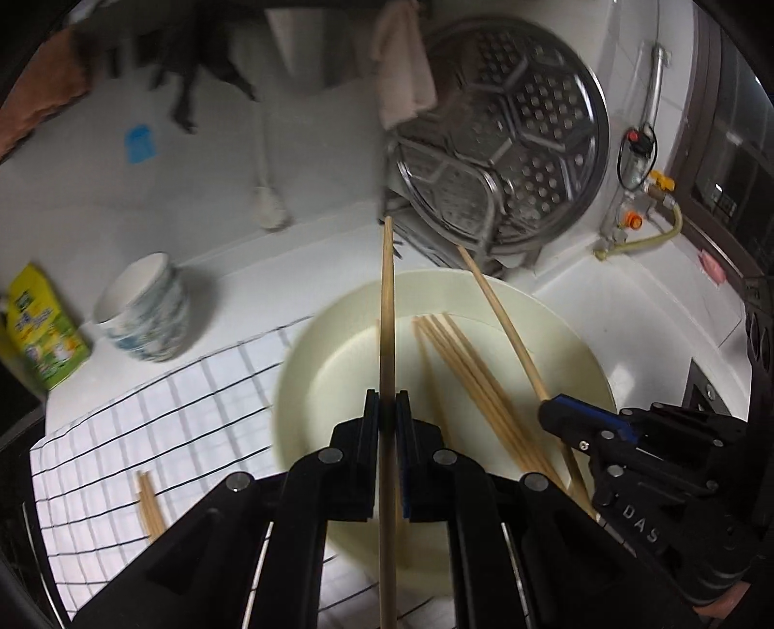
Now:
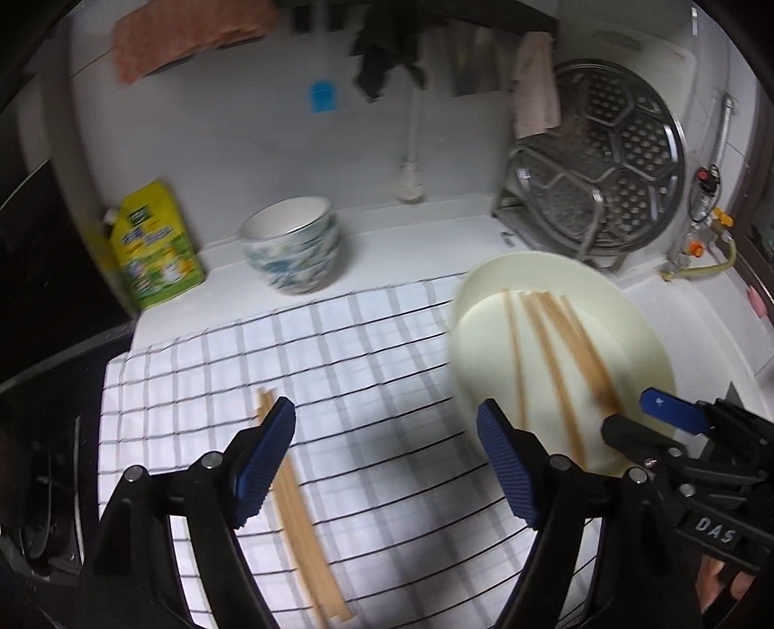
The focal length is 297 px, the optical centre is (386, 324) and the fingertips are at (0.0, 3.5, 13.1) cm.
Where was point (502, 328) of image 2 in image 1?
[373, 370]
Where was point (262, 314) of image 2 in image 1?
[129, 392]
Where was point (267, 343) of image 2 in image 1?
[137, 422]
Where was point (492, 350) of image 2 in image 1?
[357, 402]
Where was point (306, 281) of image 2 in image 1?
[159, 351]
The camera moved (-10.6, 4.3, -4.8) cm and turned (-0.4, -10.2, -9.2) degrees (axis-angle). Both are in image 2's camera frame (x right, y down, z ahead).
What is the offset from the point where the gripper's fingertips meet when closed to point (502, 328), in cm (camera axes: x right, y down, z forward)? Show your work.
Same point in image 1: (373, 370)
Lens distortion: too large to triangulate
Depth by eye ~ 32.1 cm
Right of the camera ~ 13.2 cm
Down from the camera ~ 0.5 cm
From the fingertips = (right, down, depth) - fingertips = (13.2, 0.5, 32.1) - (0.0, 3.5, 13.1) = (13.2, -3.0, 19.0) cm
Is that point where the fingertips would close? no
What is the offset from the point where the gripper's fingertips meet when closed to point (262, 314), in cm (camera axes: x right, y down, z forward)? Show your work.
Same point in image 1: (129, 392)
Lens distortion: too large to triangulate
Depth by eye ~ 33.0 cm
Right of the camera ~ -14.7 cm
Down from the camera ~ -1.2 cm
From the fingertips = (right, down, depth) - fingertips = (-14.7, -1.2, 33.0) - (0.0, 3.5, 13.1) = (-14.7, -4.7, 19.9) cm
Is that point where the fingertips would close? no
